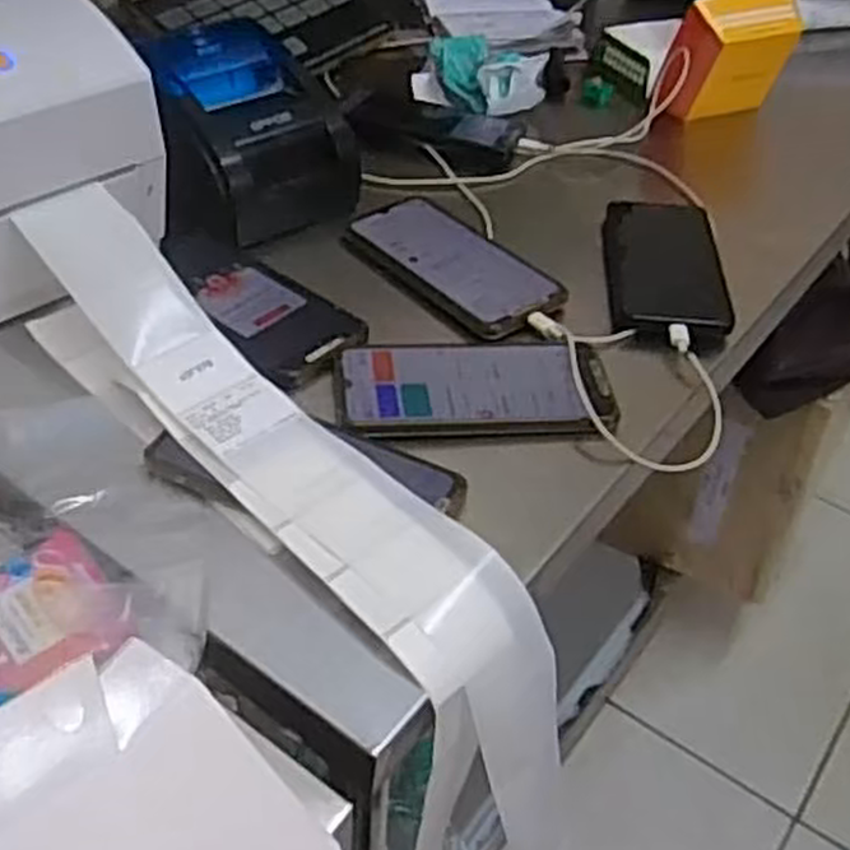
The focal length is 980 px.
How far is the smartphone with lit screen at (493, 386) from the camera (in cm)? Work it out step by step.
Endpoints: (334, 401), (613, 392)
Real span ≈ 17.7 cm
Span in pixels = sqrt((613 - 334)^2 + (401 - 392)^2) = 279 px
Depth = focal length * real span / span in pixels = 980 * 17.7 / 279 = 62.2 cm
